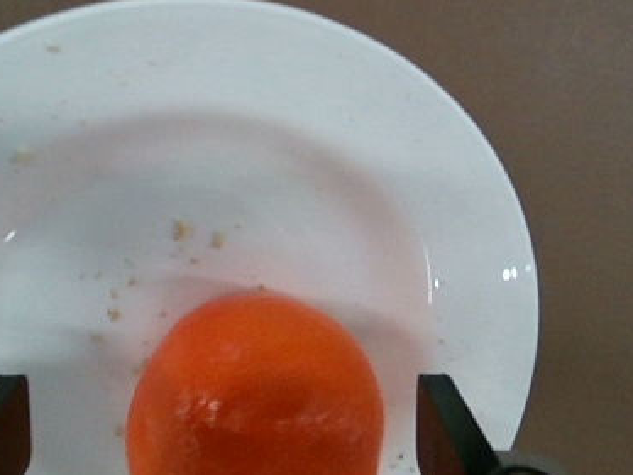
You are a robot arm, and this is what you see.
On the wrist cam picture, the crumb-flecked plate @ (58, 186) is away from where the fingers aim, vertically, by 47 millimeters up.
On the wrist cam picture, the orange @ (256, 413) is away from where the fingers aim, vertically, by 6 millimeters down.
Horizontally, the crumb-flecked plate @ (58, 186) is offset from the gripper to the left.
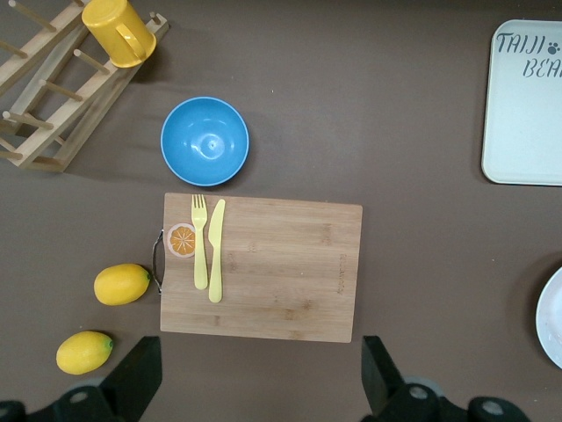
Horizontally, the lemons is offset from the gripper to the left.
